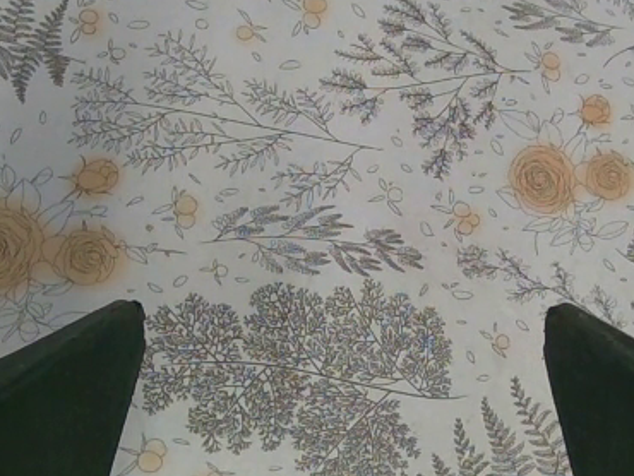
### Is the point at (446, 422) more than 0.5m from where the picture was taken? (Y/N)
N.

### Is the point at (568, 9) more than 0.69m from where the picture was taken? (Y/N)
N.

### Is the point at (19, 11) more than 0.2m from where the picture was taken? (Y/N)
Y.

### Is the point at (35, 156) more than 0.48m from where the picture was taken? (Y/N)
N.

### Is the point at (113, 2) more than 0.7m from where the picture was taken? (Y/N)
N.

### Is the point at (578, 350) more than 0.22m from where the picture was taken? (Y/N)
N.

